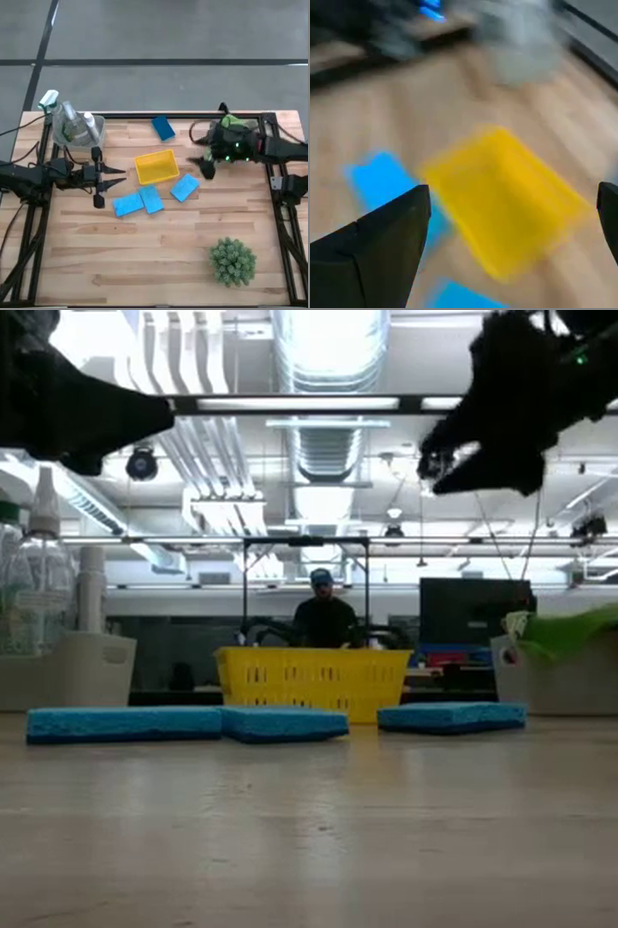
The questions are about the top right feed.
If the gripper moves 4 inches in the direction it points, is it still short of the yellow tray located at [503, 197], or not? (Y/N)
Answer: Y
